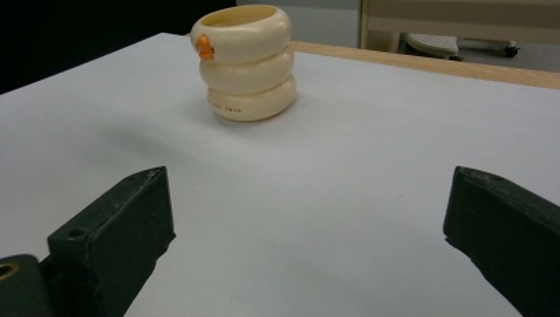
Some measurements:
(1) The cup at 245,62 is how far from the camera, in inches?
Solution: 11.1 inches or so.
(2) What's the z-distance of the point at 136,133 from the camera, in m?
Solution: It's 0.336 meters away.
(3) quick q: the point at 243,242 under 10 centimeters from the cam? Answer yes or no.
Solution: No
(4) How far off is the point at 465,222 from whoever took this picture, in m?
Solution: 0.083 meters or so.
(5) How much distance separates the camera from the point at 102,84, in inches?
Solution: Roughly 18.2 inches from the viewpoint.
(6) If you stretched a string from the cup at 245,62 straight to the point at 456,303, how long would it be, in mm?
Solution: I get 245 millimeters.
